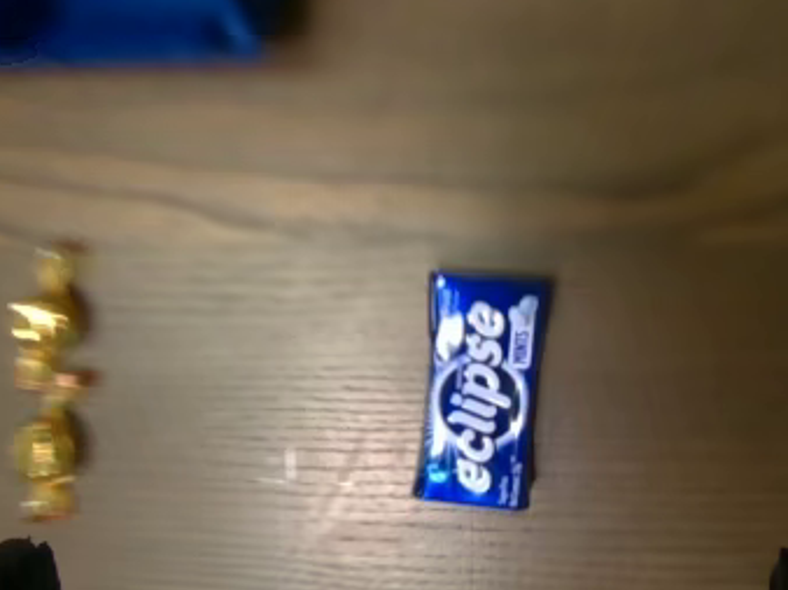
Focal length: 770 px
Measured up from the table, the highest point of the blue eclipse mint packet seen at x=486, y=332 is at 1.0 inches.
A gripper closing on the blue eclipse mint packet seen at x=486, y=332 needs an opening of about 1.3 inches.
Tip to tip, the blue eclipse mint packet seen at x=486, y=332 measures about 3.0 inches.
